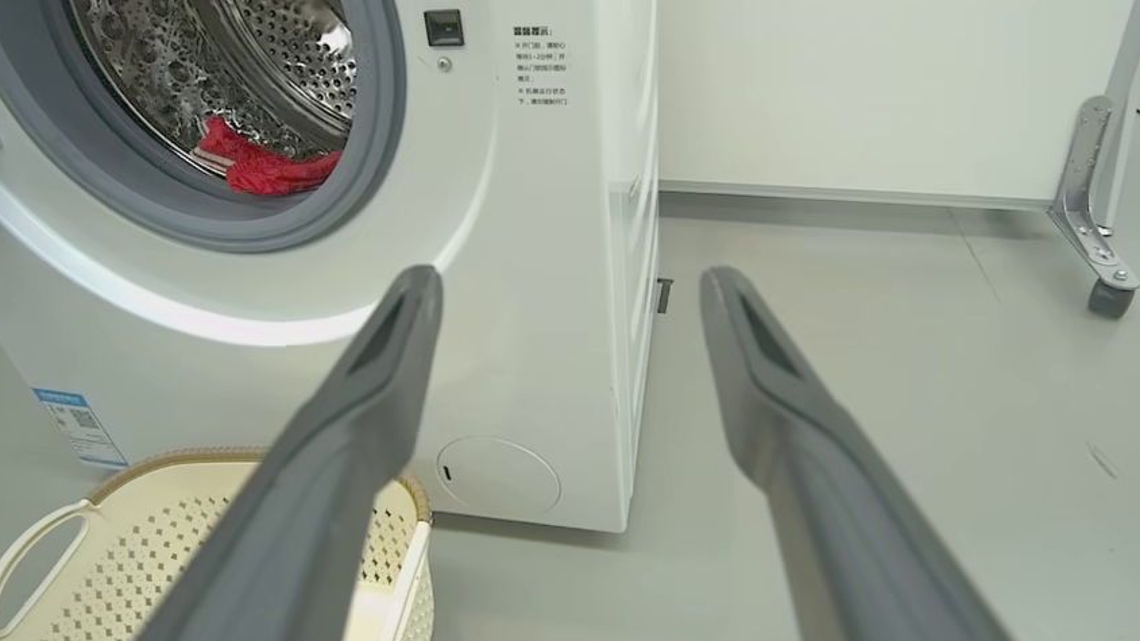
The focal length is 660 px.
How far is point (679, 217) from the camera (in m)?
1.049
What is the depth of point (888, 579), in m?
0.058
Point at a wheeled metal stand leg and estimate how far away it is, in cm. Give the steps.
Pixel: (1069, 211)
Opposite edges: (1075, 125), (1104, 315)
Apparent span = √((1104 - 1075)² + (315 - 125)²) = 192 px
True span ≈ 24.2 cm
Distance = focal length · true span / apparent span = 660 · 24.2 / 192 = 83.2 cm
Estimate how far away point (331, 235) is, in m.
0.469
